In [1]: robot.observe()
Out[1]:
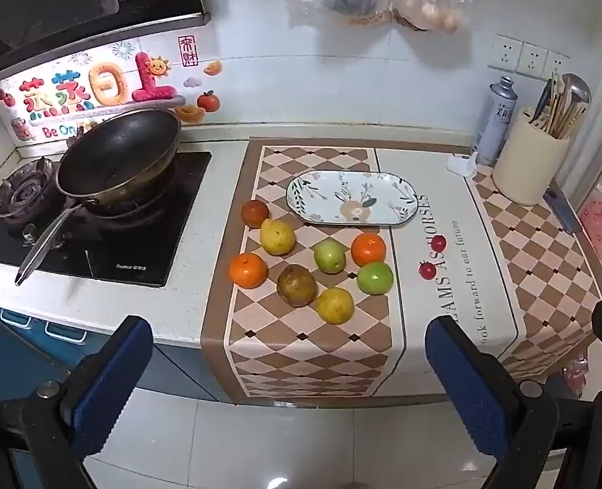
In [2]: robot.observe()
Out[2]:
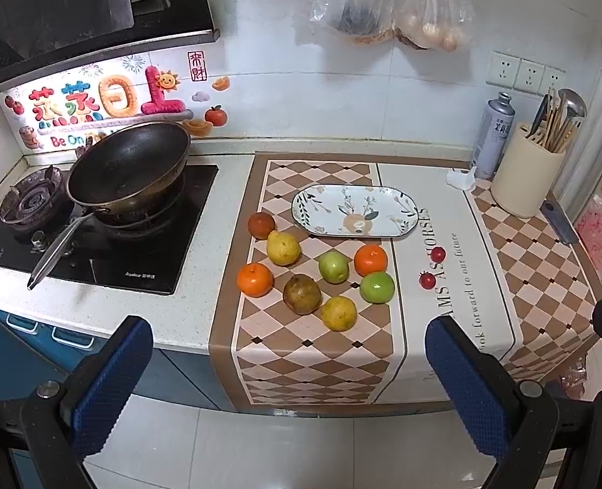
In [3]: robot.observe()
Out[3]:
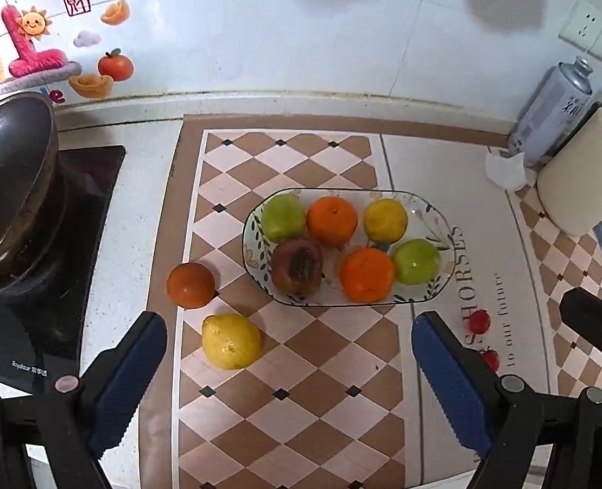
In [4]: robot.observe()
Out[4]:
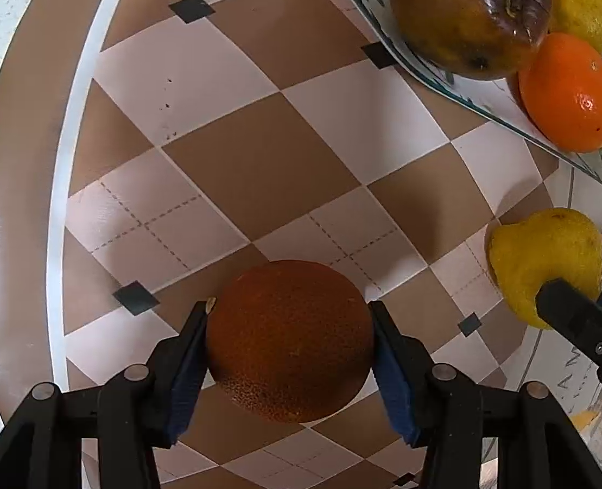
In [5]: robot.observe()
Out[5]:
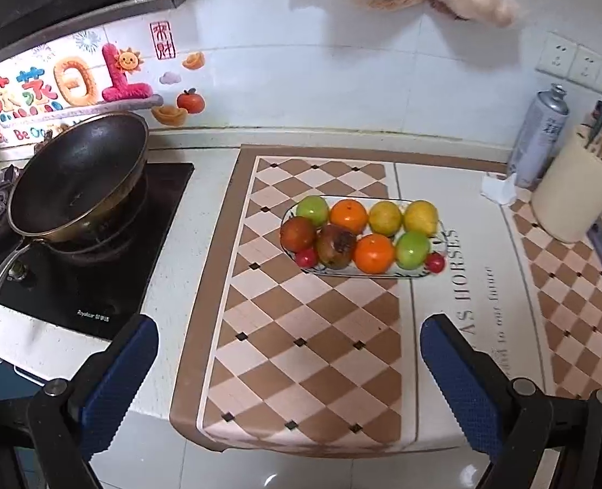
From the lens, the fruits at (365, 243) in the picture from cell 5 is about forty-eight centimetres away.
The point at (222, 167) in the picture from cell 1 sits seventy-eight centimetres from the camera.
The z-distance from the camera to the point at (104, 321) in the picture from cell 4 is twelve centimetres.
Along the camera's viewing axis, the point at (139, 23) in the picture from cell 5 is forty-six centimetres out.
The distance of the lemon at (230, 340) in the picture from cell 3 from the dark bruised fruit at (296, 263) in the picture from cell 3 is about ten centimetres.
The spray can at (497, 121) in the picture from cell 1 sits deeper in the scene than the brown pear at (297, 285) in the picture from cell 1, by sixteen centimetres.
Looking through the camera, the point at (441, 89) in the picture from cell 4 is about ten centimetres away.
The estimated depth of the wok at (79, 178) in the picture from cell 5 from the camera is fifty-five centimetres.
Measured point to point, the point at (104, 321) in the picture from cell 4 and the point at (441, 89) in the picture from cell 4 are sixteen centimetres apart.
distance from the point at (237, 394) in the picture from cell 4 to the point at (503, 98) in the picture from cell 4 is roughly seventeen centimetres
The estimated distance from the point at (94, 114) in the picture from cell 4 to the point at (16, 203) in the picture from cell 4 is five centimetres.
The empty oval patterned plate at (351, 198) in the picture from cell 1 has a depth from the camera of sixty-nine centimetres.
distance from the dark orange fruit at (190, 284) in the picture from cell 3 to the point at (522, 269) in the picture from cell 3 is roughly forty-seven centimetres
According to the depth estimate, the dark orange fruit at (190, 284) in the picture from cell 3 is thirty-four centimetres from the camera.
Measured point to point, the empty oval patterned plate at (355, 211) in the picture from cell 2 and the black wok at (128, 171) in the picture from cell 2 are fifty-six centimetres apart.
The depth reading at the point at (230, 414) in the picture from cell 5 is thirty-nine centimetres.
